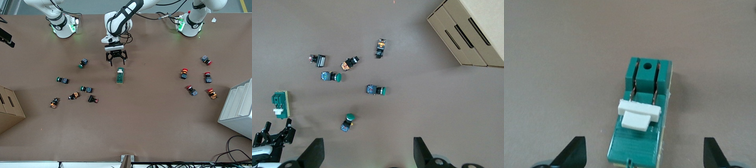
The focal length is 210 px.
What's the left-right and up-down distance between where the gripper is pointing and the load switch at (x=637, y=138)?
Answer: Left by 0.8 centimeters; up by 0.1 centimeters.
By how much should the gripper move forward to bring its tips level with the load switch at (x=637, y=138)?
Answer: 1.9 centimeters.
